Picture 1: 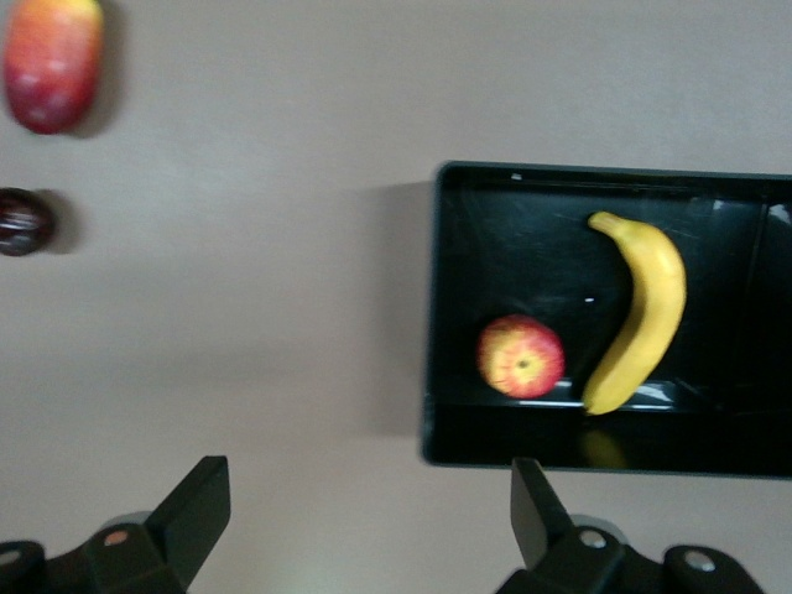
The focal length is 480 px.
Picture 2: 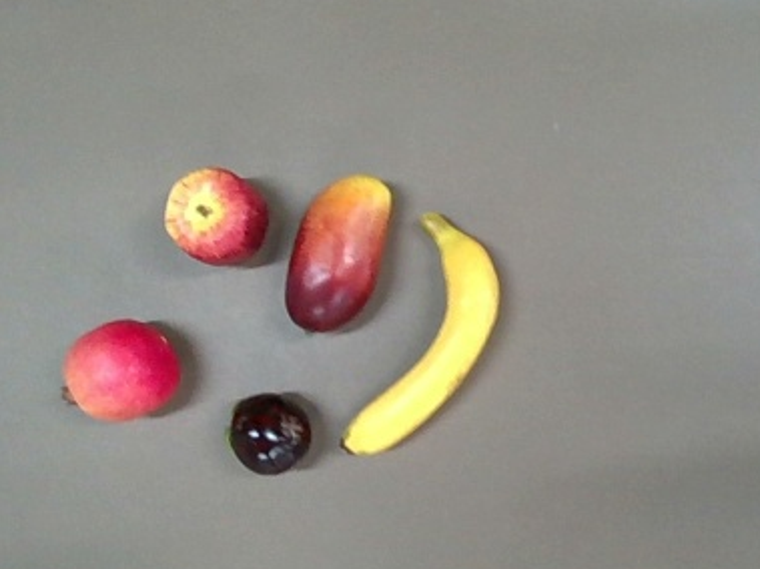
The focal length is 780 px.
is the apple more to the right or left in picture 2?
Left
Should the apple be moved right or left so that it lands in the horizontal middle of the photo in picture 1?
Left
